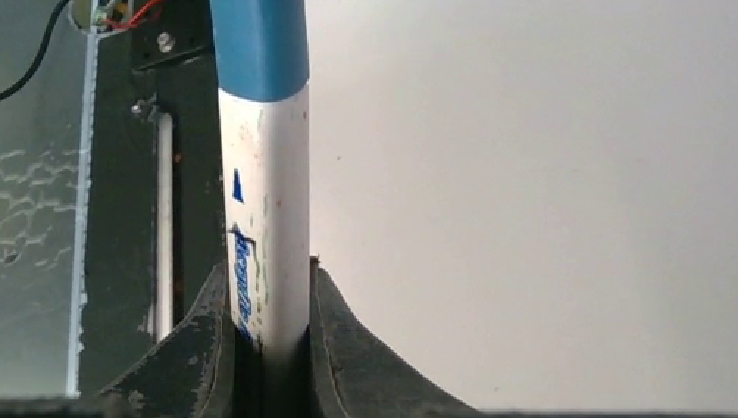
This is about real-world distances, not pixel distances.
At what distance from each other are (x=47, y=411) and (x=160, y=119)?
0.44 m

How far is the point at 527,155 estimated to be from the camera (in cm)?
37.1

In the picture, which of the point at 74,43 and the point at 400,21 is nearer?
the point at 400,21

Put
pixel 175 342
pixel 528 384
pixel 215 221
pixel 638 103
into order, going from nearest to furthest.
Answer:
1. pixel 175 342
2. pixel 528 384
3. pixel 638 103
4. pixel 215 221

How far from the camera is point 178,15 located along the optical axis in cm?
47.2

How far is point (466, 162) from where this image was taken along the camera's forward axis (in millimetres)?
379

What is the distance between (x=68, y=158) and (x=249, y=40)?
1.444 ft

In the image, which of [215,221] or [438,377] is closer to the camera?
[438,377]

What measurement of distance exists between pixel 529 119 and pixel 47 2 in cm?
42.9

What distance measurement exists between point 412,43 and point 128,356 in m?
0.27

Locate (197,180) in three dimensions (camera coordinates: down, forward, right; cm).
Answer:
(-2.0, 42.4, -11.8)

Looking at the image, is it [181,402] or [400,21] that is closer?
[181,402]

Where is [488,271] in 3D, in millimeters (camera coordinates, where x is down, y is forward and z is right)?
(34, 354, 63)

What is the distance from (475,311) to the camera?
34.8cm

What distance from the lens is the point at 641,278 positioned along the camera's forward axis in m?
0.33

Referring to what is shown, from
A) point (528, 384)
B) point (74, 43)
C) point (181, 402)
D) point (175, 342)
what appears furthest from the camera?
point (74, 43)

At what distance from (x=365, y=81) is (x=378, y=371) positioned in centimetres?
34.6

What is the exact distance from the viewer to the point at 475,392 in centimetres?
33.4

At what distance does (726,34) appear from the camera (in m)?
0.37

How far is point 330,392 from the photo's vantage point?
3.11 inches

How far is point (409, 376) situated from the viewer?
8.6 cm

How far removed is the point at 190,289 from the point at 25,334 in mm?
131

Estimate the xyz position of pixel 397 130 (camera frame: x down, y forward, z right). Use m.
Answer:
(-0.049, 0.398, 0.016)
